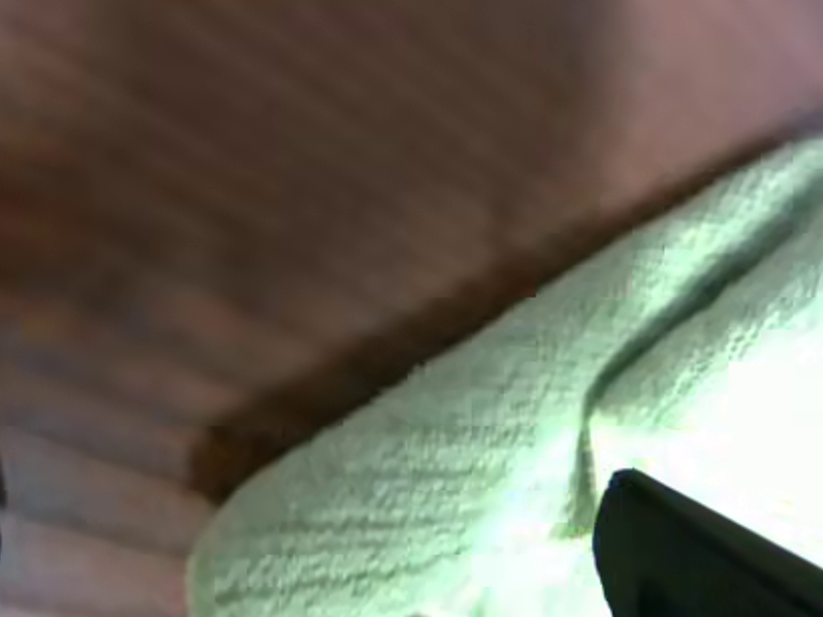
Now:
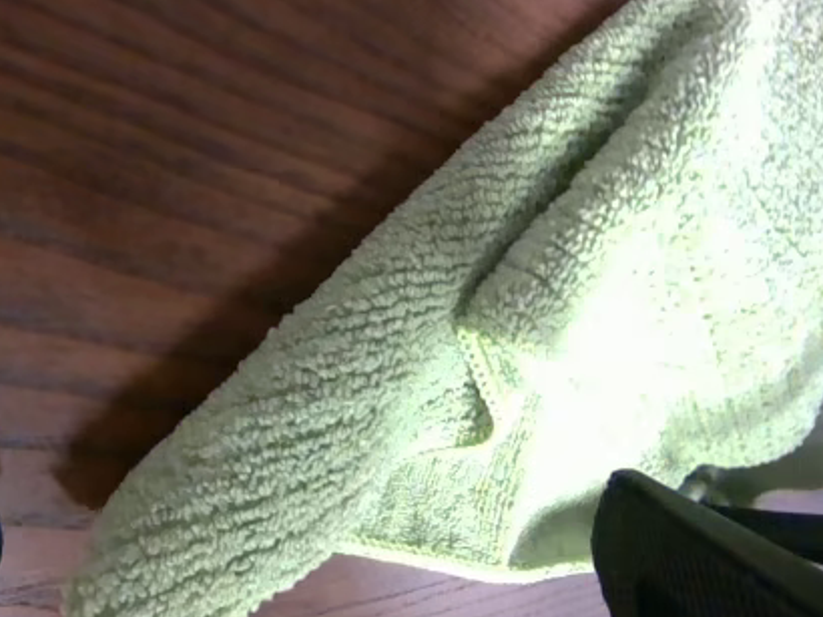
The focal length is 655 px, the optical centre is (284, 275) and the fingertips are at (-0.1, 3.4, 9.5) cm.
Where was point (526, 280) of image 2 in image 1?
[665, 384]
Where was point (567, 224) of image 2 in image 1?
[711, 338]
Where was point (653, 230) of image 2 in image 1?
[796, 362]
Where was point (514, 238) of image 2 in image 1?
[652, 342]
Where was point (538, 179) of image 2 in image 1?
[681, 292]
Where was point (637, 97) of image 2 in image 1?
[781, 236]
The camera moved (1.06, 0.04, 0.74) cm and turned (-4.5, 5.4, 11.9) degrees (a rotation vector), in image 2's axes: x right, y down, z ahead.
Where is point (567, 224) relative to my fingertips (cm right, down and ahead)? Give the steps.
Same point in image 1: (711, 338)
Lens distortion: too large to triangulate
Estimated depth ≈ 12.3 cm
Right of the camera = (x − centre x) × depth / focal length = (567 − 284) × 12.3 / 655 = 5.3 cm
Down from the camera = (y − centre y) × depth / focal length = (224 − 275) × 12.3 / 655 = -1.0 cm
Offset = (right, down, depth) − fingertips = (5.3, -1.0, 12.3) − (-0.1, 3.4, 9.5) = (5.4, -4.4, 2.8) cm
Between the fingers? no
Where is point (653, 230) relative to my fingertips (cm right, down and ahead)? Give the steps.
Same point in image 1: (796, 362)
Lens distortion: too large to triangulate
Estimated depth ≈ 12.9 cm
Right of the camera = (x − centre x) × depth / focal length = (653 − 284) × 12.9 / 655 = 7.3 cm
Down from the camera = (y − centre y) × depth / focal length = (230 − 275) × 12.9 / 655 = -0.9 cm
Offset = (right, down, depth) − fingertips = (7.3, -0.9, 12.9) − (-0.1, 3.4, 9.5) = (7.4, -4.3, 3.4) cm
Between the fingers? no
